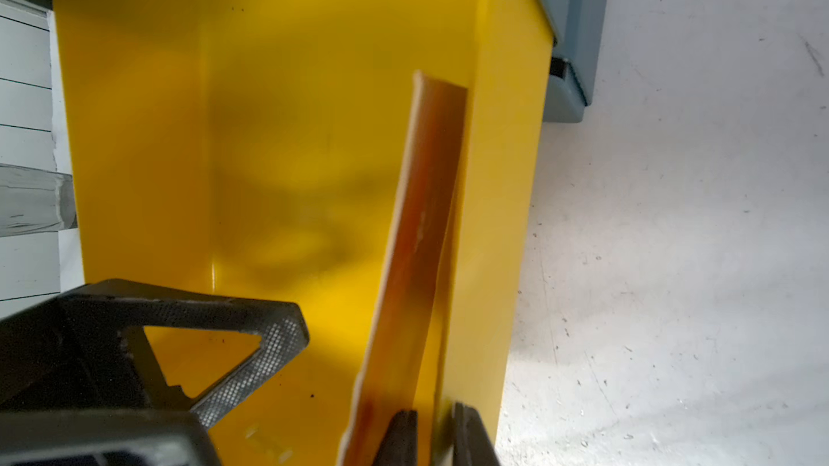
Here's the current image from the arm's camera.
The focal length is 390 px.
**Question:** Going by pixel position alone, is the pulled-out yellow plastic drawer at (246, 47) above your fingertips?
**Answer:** yes

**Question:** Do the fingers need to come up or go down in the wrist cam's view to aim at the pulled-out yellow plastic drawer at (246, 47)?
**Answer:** up

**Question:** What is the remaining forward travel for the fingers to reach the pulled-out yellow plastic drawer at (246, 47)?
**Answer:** ~13.2 centimetres

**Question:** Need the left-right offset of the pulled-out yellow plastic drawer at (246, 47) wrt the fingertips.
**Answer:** 9.0 centimetres to the left

